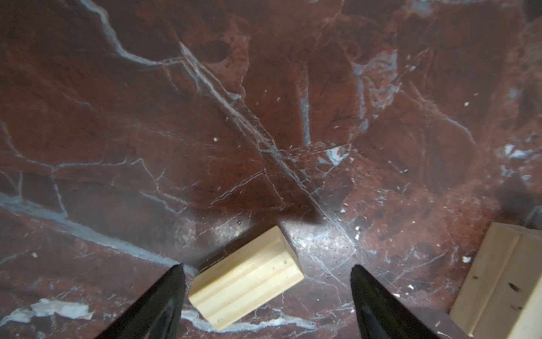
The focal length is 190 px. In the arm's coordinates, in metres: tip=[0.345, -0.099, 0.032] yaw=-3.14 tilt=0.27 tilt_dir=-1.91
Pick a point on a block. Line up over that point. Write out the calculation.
Block: pixel (260, 270)
Spot straight below the gripper: (266, 265)
Error right in the image ≈ -0.003 m
Error up in the image ≈ -0.003 m
Image right, in the arm's axes = (cos(yaw), sin(yaw)) = (cos(-3.14), sin(-3.14)) = (-1.000, -0.002)
Image up, in the arm's axes = (-sin(yaw), cos(yaw)) = (0.002, -1.000)
Move = error right × image right + error up × image up = -0.003 × (-1.000, -0.002) + (-0.003) × (0.002, -1.000) = (0.003, 0.003) m
Target = tip + move = (0.345, -0.099) + (0.003, 0.003) = (0.348, -0.096) m
Distance to move = √(0.003² + 0.003²) = 0.004 m
Lined up before moving (within 0.02 m)? 0.004 < 0.02, so yes
